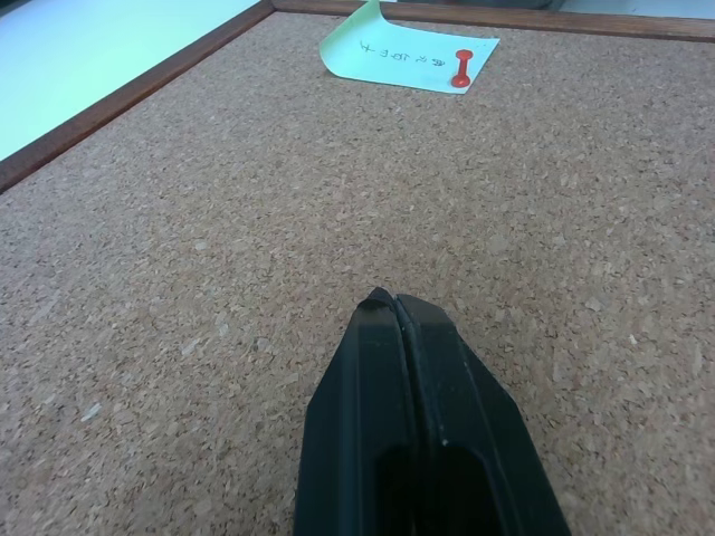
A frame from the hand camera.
Q1. Tell me the distance from the viewpoint to the spot at column 151, row 112.
A1. Looks like 7.8 inches.

Q2. Tell me the distance from the viewpoint to the spot at column 291, row 383.
A2. Looks like 4.0 inches.

Q3. Tell me the distance from the viewpoint to the spot at column 201, row 92.
A3. Looks like 8.1 inches.

Q4. Tell me the distance from the viewpoint to the spot at column 111, row 468.
A4. Looks like 3.7 inches.

Q5. Tell me the distance from the viewpoint to the spot at column 380, row 382.
A5. Looks like 2.7 inches.

